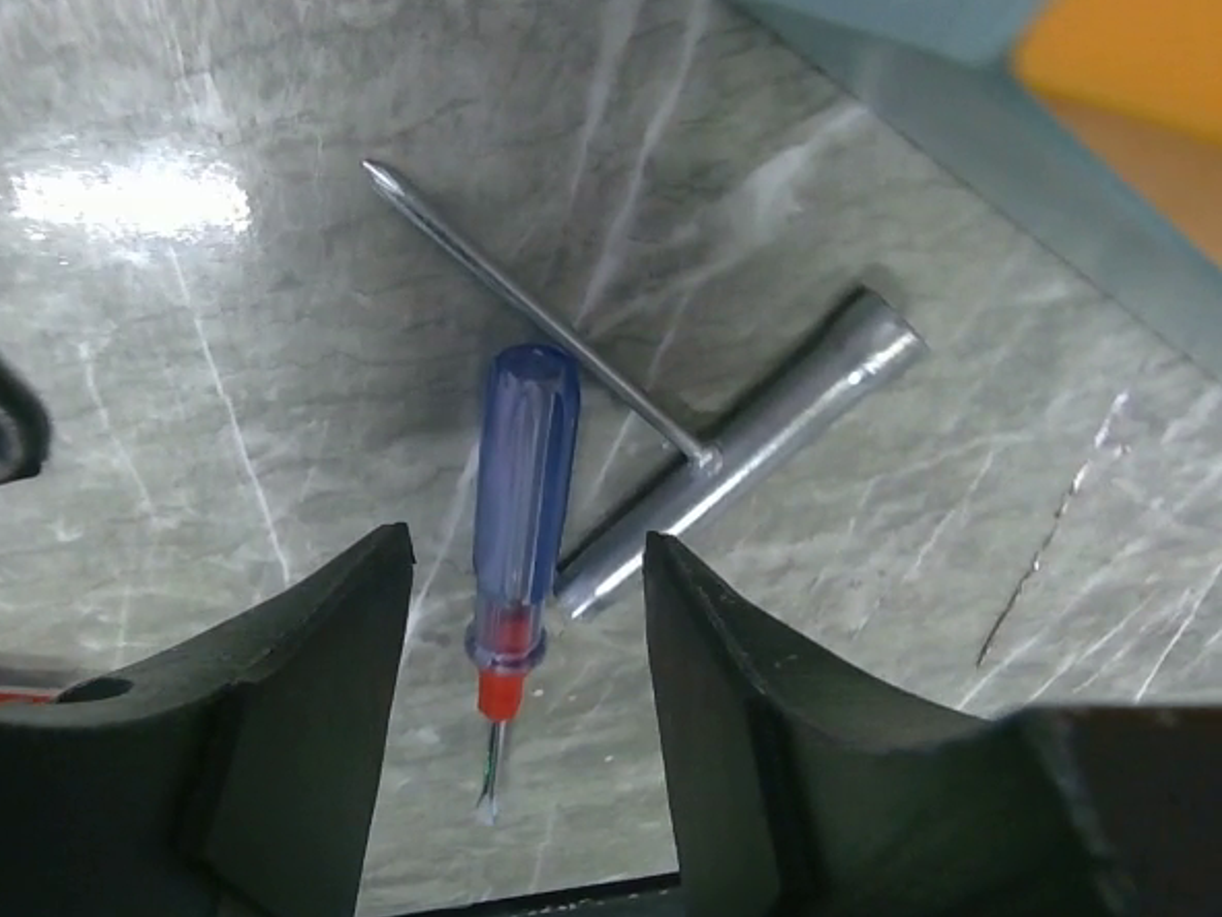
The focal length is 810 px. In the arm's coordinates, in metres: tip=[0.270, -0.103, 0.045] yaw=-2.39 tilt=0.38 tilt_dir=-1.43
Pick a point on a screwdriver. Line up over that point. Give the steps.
Screwdriver: at (531, 395)
Where the gripper would land: (505, 473)
Offset right in the image: about 0.006 m
Offset up in the image: about 0.018 m
Image right, in the arm's axes = (cos(yaw), sin(yaw)) = (cos(-2.39), sin(-2.39)) = (-0.731, -0.683)
Image up, in the arm's axes = (-sin(yaw), cos(yaw)) = (0.683, -0.731)
Move = offset right * image right + offset up * image up = 0.006 * (-0.731, -0.683) + 0.018 * (0.683, -0.731) = (0.008, -0.017) m
New position = tip + move = (0.270, -0.103) + (0.008, -0.017) = (0.278, -0.120) m
Length of the move = sqrt(0.008^2 + (-0.017)^2) = 0.019 m
Lined up before the move (within 0.02 m)? 0.019 < 0.02, so yes
